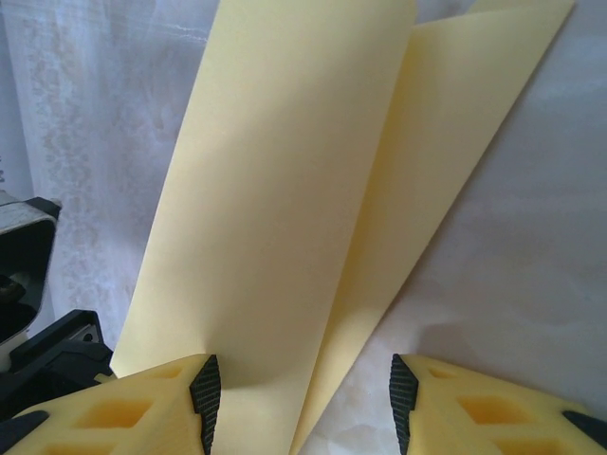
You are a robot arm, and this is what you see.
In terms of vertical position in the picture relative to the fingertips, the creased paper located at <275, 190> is further up.
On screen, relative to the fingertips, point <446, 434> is lower.
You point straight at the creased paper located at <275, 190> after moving 0.3 inches left and 1.6 inches up.
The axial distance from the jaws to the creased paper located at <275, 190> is 0.9 inches.
